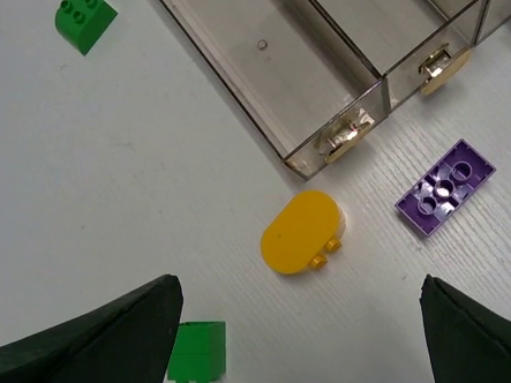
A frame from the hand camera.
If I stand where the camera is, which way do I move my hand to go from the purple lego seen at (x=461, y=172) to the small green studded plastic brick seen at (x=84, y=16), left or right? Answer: Left.
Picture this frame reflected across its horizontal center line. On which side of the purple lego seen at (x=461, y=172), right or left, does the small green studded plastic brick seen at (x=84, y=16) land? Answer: Left.
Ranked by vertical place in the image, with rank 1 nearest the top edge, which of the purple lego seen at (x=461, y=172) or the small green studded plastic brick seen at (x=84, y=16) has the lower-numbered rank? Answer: The small green studded plastic brick.
